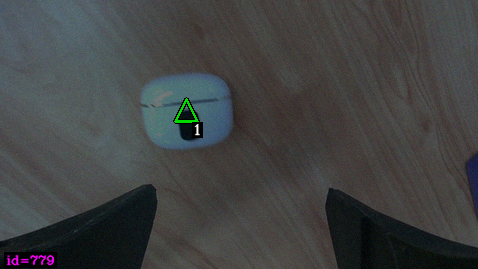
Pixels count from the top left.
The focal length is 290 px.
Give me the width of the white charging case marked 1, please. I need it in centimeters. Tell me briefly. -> I'd estimate 5.2 cm.
